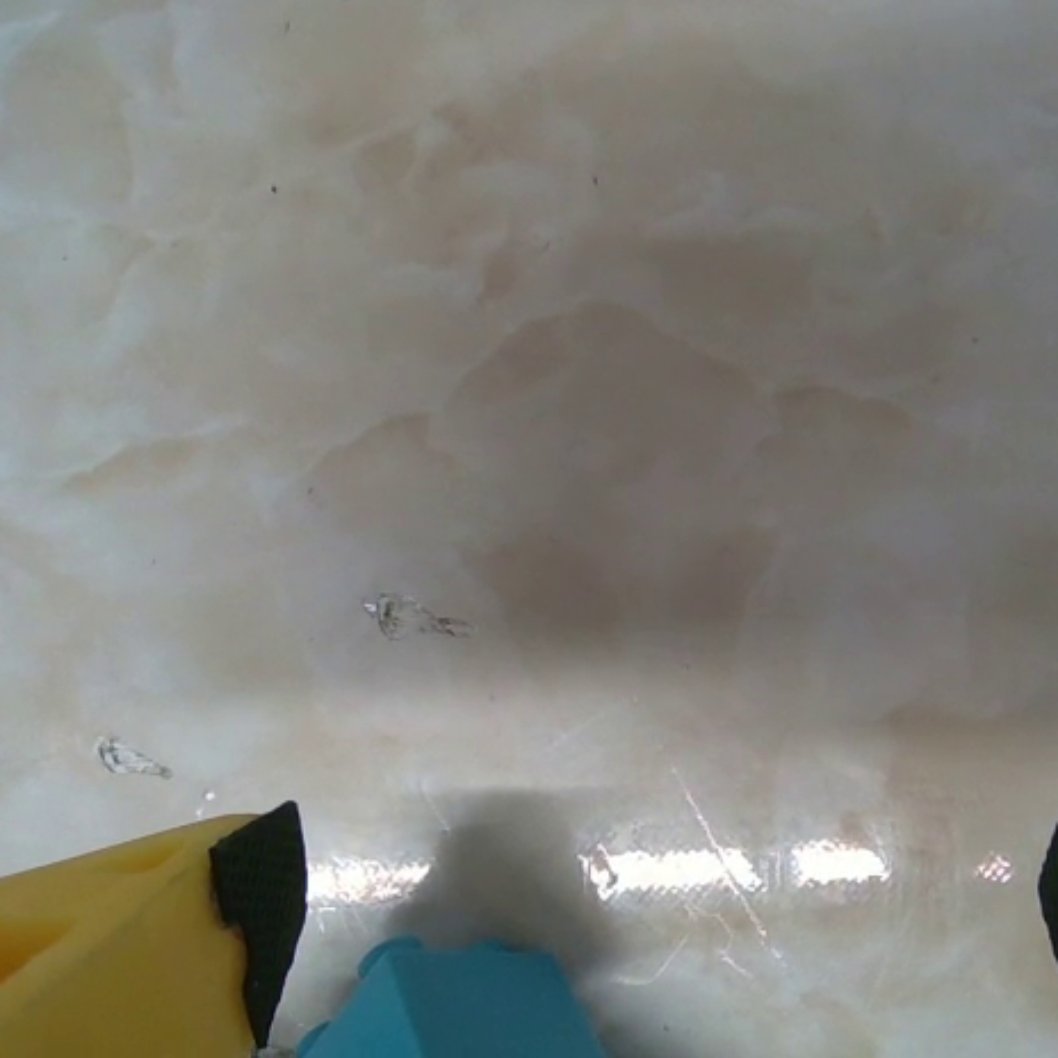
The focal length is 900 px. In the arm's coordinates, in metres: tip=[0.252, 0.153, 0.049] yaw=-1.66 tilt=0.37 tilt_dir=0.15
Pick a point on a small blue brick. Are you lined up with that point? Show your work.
Small blue brick: pixel (489, 999)
Going straight down, the gripper lands at: (693, 729)
Offset right in the image ≈ -0.026 m
Offset up in the image ≈ -0.032 m
Image right, in the arm's axes = (cos(yaw), sin(yaw)) = (cos(-1.66), sin(-1.66)) = (-0.089, -0.996)
Image up, in the arm's axes = (-sin(yaw), cos(yaw)) = (0.996, -0.089)
Move = offset right × image right + offset up × image up = -0.026 × (-0.089, -0.996) + (-0.032) × (0.996, -0.089) = (-0.030, 0.029) m
Goal = tip + move = (0.252, 0.153) + (-0.030, 0.029) = (0.222, 0.182) m
Length of the move = √((-0.030)² + 0.029²) = 0.042 m
Lined up (within 0.02 m)? 0.042 ≥ 0.02, so no
